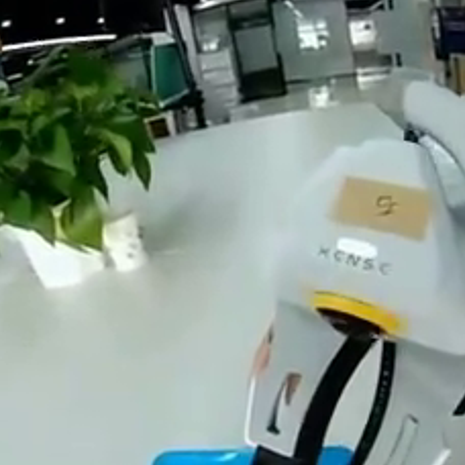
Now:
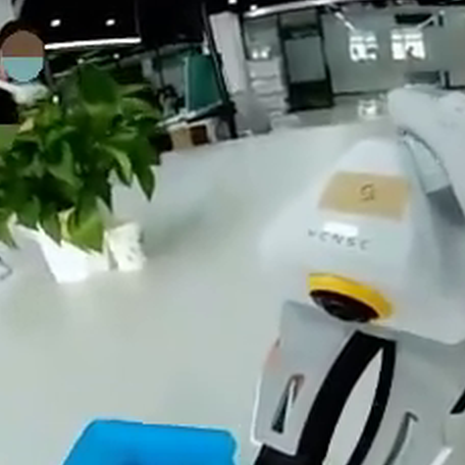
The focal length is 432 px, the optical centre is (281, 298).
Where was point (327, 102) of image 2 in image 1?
[279, 91]
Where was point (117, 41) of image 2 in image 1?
[66, 40]
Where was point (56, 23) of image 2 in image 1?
[6, 24]
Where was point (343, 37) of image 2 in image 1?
[293, 25]
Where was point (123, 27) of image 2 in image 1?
[72, 25]
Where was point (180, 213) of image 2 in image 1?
[167, 205]
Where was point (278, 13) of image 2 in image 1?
[227, 3]
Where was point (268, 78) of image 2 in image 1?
[219, 69]
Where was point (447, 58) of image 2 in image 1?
[399, 41]
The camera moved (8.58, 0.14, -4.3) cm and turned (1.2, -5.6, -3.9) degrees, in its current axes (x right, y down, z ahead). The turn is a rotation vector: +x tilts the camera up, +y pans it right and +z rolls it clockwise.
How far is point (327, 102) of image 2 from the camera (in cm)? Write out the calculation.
Match in image 1: (279, 91)
Lens distortion: too large to triangulate
Estimated depth: about 540.9 cm
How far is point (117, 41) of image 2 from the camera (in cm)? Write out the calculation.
Match in image 1: (66, 40)
Lens distortion: too large to triangulate
Estimated depth: about 417.2 cm
